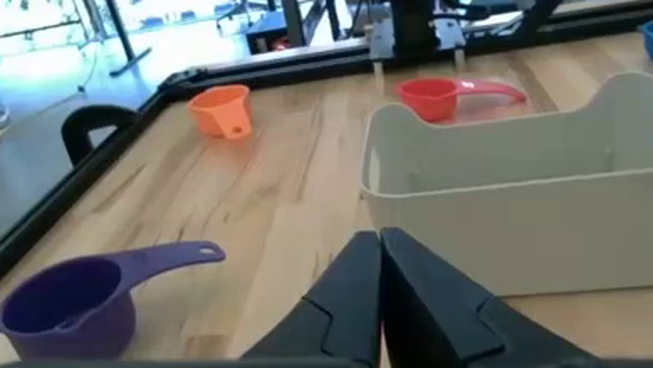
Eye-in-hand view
Would shifting the gripper slightly leftward, as seen by the camera, bring it nearer to the handle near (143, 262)?
A) no
B) yes
B

Which side edge, right or left, would the handle leave the frame through if it took the shortest horizontal path out?
A) left
B) right
A

